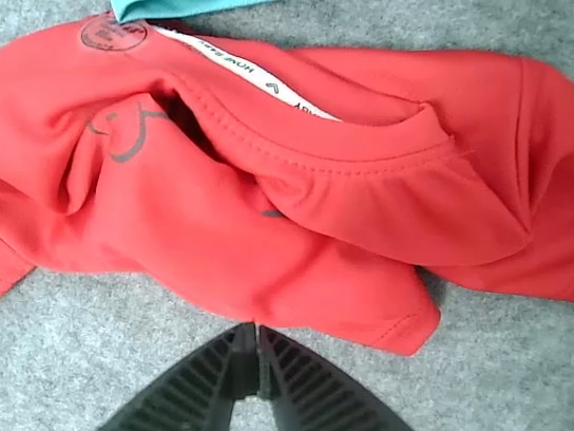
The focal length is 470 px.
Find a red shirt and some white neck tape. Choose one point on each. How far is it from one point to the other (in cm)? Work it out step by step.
Red shirt: pixel (264, 201), depth: about 16.5 cm
White neck tape: pixel (226, 64), depth: about 16.3 cm
Gap across the image: about 4.8 cm
Depth gap = 16.5 - 16.3 = 0.2 cm
Distance = sqrt(gap across the image^2 + depth gap^2) = sqrt(4.8^2 + 0.2^2) = 4.8 cm
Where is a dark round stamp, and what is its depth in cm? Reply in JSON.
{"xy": [113, 35], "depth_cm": 17.3}
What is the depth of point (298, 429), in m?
0.091
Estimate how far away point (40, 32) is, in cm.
18.3
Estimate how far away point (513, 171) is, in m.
0.172
